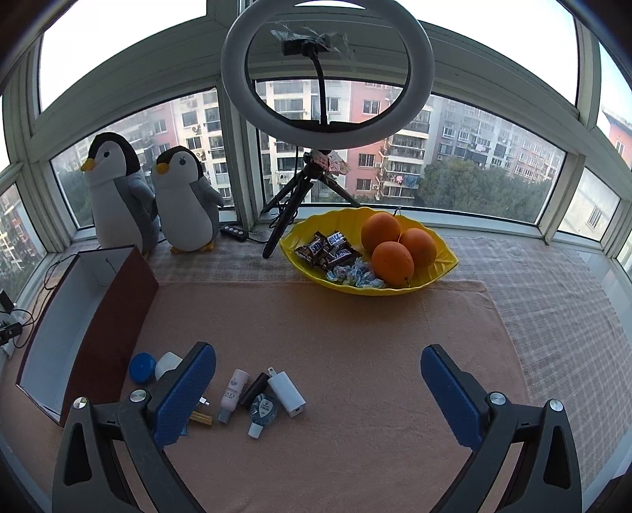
Of pixel x=299, y=287 and pixel x=383, y=334, the lower depth value goes to pixel x=383, y=334.
Pixel x=190, y=343 and pixel x=363, y=219 differ in depth, and the closer of them is pixel x=190, y=343.
In the real scene, pixel x=333, y=131 and pixel x=271, y=429 are separated by 40.2 cm, point to point.
From the lens, pixel x=271, y=429 is about 24.3 cm away.
The camera sees pixel x=333, y=131 at a depth of 30.8 cm.
The z-distance from the camera to pixel x=375, y=314 is 36.5 cm.
